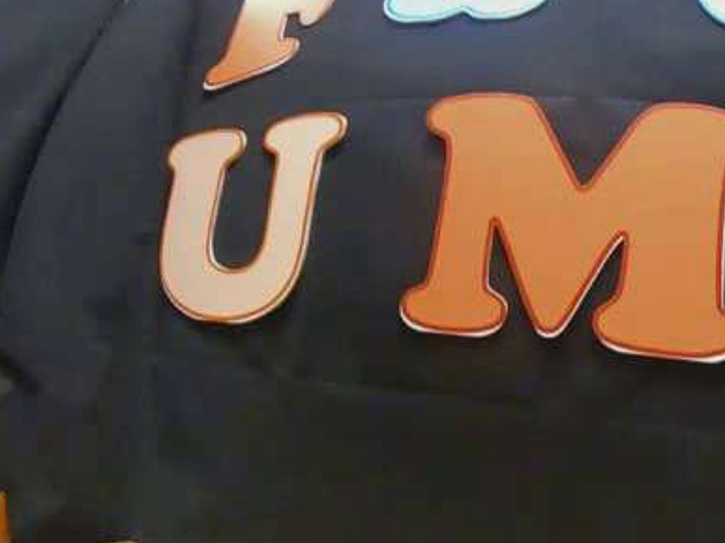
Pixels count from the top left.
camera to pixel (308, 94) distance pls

Somewhere near 780 mm.

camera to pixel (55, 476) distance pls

Somewhere near 760 mm.

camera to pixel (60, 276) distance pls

Somewhere near 832 mm.

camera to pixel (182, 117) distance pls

Somewhere near 897 mm.

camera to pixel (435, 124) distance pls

Somewhere near 677 mm.

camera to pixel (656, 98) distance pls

Somewhere near 573 mm.

